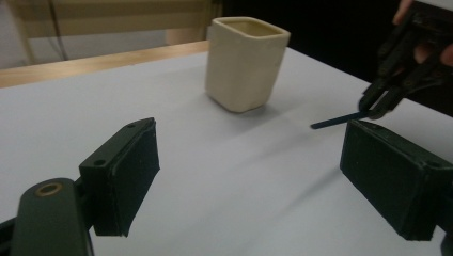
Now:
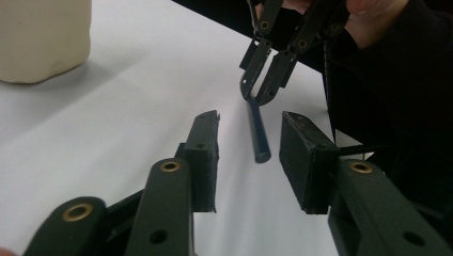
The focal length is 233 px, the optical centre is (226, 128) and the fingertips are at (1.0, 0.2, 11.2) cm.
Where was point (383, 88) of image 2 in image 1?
out of view
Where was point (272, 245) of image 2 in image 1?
out of view
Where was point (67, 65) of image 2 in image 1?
[257, 104]
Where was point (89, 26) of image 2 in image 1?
[274, 83]
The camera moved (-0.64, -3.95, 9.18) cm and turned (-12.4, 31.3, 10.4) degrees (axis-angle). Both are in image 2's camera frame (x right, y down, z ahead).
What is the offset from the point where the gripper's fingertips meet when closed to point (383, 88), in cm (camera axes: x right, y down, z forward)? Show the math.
Same point in image 1: out of view, so can't triangulate
Estimated depth: about 26.6 cm
Right of the camera: about 18.1 cm
Down from the camera: about -4.7 cm
Offset = (right, down, depth) - fingertips = (18.1, -4.7, 26.6) - (1.0, 0.2, 11.2) = (17.1, -4.9, 15.4) cm
Between the fingers? no
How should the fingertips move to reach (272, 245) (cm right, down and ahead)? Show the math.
Same point in image 1: out of view, so can't triangulate
Estimated depth: about 16.9 cm
Right of the camera = (x - centre x) * depth / focal length = (272 - 226) * 16.9 / 233 = 3.3 cm
Down from the camera = (y - centre y) * depth / focal length = (245 - 128) * 16.9 / 233 = 8.5 cm
Offset = (right, down, depth) - fingertips = (3.3, 8.5, 16.9) - (1.0, 0.2, 11.2) = (2.3, 8.3, 5.7) cm
Between the fingers? no
